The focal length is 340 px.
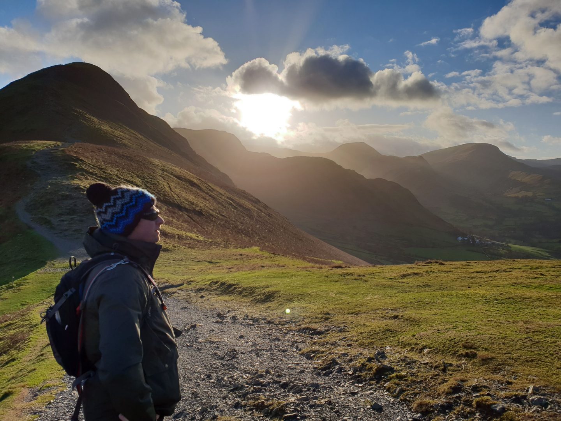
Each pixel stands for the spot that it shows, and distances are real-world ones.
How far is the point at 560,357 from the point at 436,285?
1153 centimetres

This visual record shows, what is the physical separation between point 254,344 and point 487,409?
7.87 metres

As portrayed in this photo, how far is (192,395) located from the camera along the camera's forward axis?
9.05 meters

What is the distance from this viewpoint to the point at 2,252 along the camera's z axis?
113ft

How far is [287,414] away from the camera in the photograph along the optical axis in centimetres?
739

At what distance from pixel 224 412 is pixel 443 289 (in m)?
13.9

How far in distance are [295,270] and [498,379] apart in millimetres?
22349

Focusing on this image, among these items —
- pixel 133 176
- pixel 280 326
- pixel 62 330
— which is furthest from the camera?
pixel 133 176

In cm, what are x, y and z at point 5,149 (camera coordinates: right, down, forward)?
(-4827, -1078, 5909)

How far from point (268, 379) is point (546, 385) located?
632cm

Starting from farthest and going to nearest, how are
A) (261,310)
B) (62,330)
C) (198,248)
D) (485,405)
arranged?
(198,248)
(261,310)
(485,405)
(62,330)

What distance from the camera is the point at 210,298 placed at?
2091cm

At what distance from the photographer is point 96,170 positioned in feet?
192

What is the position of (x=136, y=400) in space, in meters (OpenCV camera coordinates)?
(-1.50, 1.99, 3.52)

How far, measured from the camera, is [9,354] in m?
15.1

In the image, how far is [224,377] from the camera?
32.4 feet

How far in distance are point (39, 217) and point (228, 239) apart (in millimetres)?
29198

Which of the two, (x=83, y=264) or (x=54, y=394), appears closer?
(x=83, y=264)

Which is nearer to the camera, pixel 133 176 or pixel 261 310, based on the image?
pixel 261 310

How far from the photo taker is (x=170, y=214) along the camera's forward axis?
61438 mm

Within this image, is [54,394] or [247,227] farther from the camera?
[247,227]

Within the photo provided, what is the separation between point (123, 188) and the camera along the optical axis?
4.57 meters

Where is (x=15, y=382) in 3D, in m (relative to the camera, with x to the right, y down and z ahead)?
(-9.11, 5.90, 11.58)
